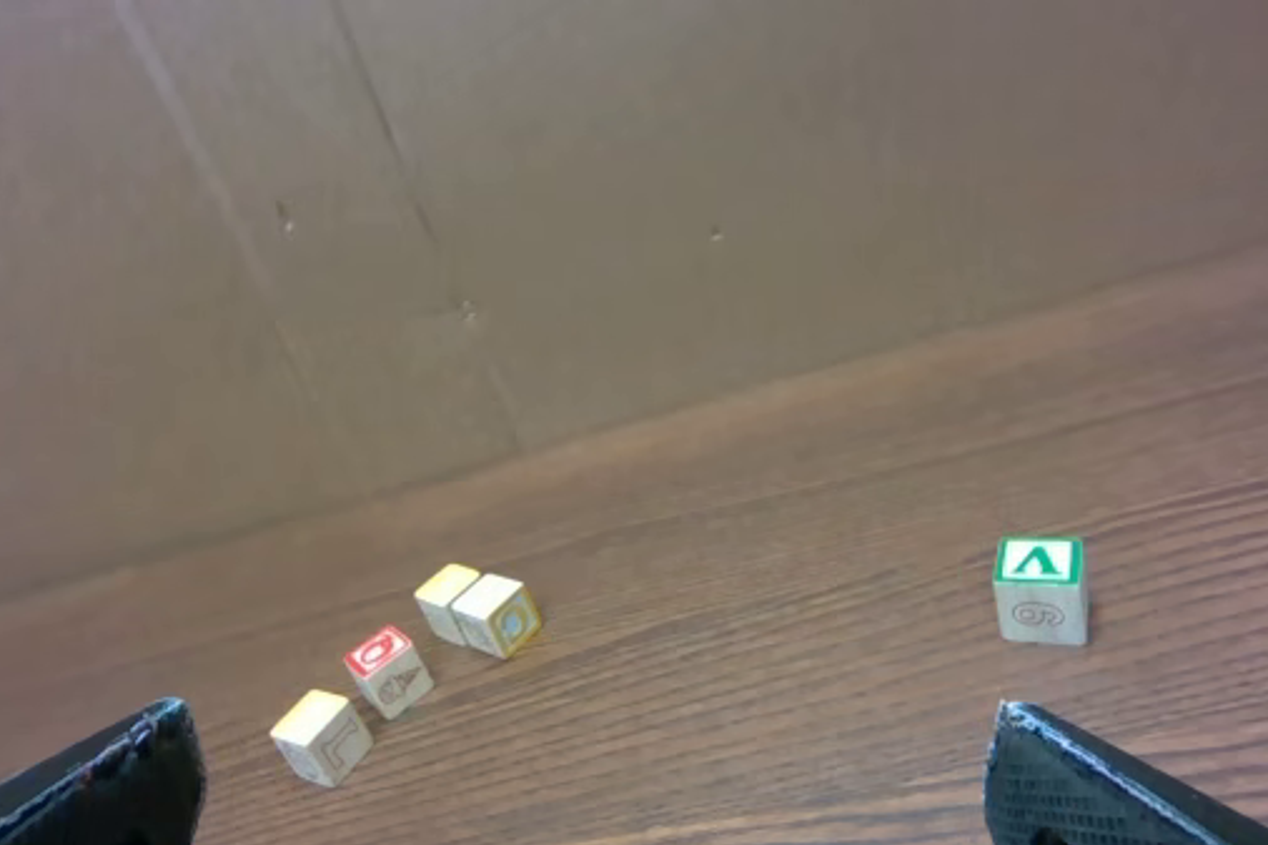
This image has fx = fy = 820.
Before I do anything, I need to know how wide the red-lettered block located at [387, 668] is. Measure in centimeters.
3.1 centimeters
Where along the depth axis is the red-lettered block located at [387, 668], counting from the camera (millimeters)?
405 millimeters
